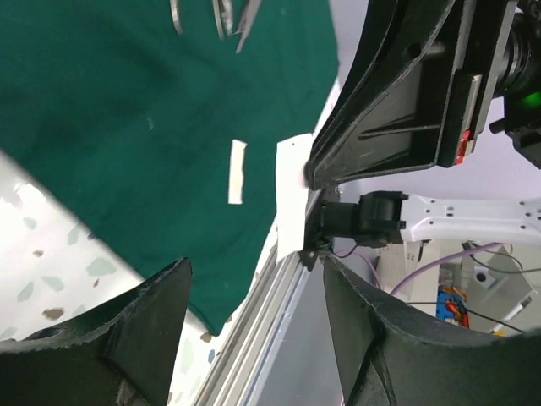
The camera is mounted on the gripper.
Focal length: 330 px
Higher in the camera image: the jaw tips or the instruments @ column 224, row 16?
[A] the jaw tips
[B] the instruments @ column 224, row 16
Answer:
[B] the instruments @ column 224, row 16
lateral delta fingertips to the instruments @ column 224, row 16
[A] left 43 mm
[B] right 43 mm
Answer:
[A] left 43 mm
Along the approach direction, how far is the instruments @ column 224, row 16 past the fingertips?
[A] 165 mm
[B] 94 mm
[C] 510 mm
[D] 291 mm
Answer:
[D] 291 mm
